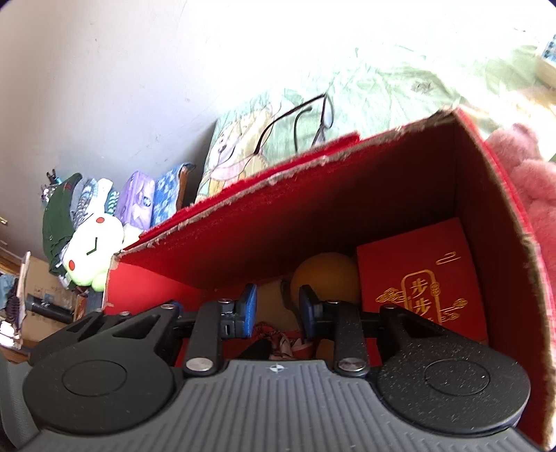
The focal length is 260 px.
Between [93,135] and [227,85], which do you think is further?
[93,135]

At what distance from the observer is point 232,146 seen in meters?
0.433

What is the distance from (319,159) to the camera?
0.408 ft

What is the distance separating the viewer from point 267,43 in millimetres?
392

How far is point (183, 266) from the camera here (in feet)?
0.791

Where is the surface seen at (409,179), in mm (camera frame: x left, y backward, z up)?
(-74, -133, 26)

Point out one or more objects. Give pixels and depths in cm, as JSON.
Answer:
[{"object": "open red cardboard box", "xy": [348, 216], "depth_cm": 16.3}]

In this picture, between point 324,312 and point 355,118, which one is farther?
point 355,118

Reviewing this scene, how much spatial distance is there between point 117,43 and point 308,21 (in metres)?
0.372

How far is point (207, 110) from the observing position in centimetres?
52.2

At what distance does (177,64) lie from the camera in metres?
0.416

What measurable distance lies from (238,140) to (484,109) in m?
0.379

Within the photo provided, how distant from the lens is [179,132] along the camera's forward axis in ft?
1.879

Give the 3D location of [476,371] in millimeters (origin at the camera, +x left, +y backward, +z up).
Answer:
(-50, -43, -37)

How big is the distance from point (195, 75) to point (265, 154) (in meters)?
0.261

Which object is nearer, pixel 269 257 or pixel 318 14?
pixel 269 257

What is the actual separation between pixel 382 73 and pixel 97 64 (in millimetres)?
556

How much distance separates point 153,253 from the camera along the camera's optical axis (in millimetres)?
211
